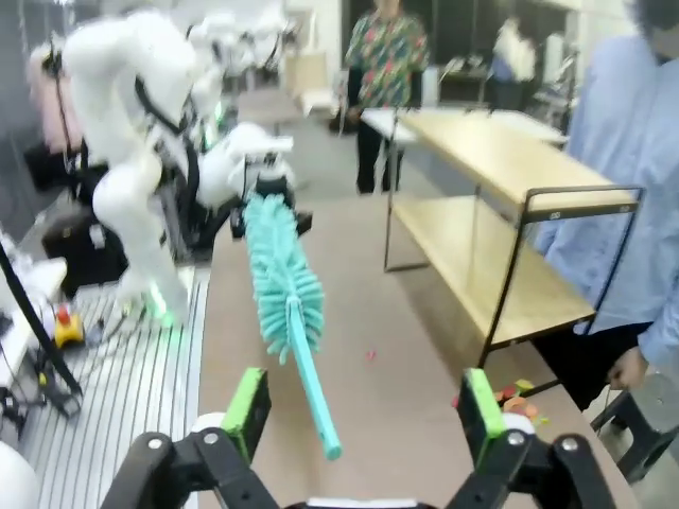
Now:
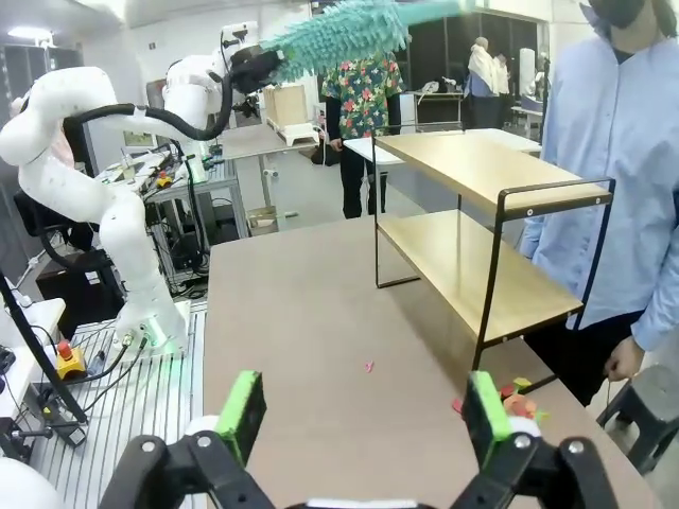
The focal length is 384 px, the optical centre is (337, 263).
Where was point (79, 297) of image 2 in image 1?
[82, 258]
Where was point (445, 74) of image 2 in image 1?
[469, 53]
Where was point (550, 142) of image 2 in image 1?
[577, 139]
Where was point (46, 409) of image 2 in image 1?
[42, 377]
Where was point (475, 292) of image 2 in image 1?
[488, 289]
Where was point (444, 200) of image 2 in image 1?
[460, 185]
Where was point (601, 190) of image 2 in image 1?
[628, 198]
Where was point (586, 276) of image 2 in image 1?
[600, 281]
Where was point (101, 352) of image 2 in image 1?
[100, 320]
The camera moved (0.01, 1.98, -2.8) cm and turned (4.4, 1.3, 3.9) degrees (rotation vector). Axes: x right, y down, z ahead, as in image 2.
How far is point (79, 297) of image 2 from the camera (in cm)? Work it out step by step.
In image 1: (82, 258)
Lens distortion: too large to triangulate
Depth ≈ 195.8 cm
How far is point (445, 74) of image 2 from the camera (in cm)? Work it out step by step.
In image 1: (469, 53)
Lens distortion: too large to triangulate
Depth ≈ 636.5 cm
